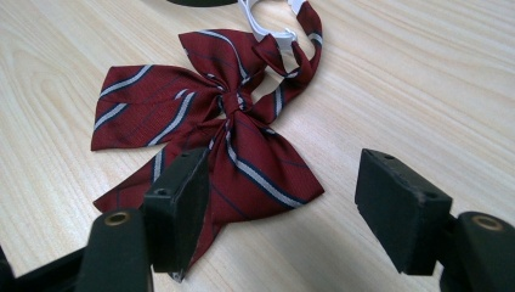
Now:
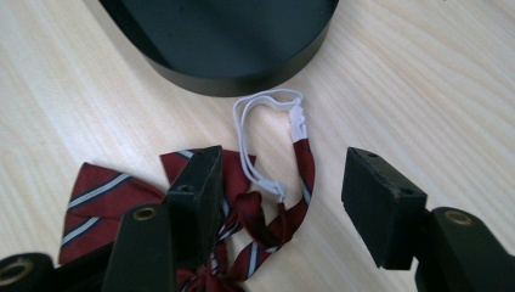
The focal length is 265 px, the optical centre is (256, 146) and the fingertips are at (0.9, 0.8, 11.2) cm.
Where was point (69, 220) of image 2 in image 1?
[101, 106]
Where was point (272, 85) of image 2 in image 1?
out of view
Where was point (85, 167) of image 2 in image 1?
[112, 69]
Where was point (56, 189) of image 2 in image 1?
[88, 97]
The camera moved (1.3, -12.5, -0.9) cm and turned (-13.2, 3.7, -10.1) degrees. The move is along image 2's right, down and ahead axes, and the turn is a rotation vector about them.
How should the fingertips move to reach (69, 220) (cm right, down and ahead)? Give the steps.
In image 1: (101, 106)
Lens distortion: small
With the camera's turn undone = (101, 106) rotated by (13.2, -3.7, 10.1) degrees = (80, 5)
Shift in y = 5 - 220 = -215 px
Pixels from centre = 5 - 146 = -141 px
Depth = (focal length × move down - pixels from centre × move ahead) / shift = (265 × (-12.5) - (-141) × (-0.9)) / (-215) = (-3312.5 - 126.9) / (-215) = -3439.4 / (-215) = 16.0 cm
Right of the camera = (x - centre x) × depth / focal length = (69 - 256) × 16.0 / 265 = -11.3 cm
Down from the camera = (y - centre y) × depth / focal length = (220 - 146) × 16.0 / 265 = 4.5 cm
Offset = (right, down, depth) - fingertips = (-11.3, 4.5, 16.0) - (0.9, 0.8, 11.2) = (-12.2, 3.7, 4.8) cm
If I closed now, would that point be between the fingertips? no
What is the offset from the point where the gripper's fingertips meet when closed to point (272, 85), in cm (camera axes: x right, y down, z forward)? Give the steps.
In image 1: out of view, so can't triangulate
Depth by eye ≈ 18.1 cm
Right of the camera = (x - centre x) × depth / focal length = (272 - 256) × 18.1 / 265 = 1.1 cm
Down from the camera = (y - centre y) × depth / focal length = (85 - 146) × 18.1 / 265 = -4.2 cm
Offset = (right, down, depth) - fingertips = (1.1, -4.2, 18.1) - (0.9, 0.8, 11.2) = (0.2, -5.0, 6.9) cm
If I closed now, would that point be between the fingertips? no
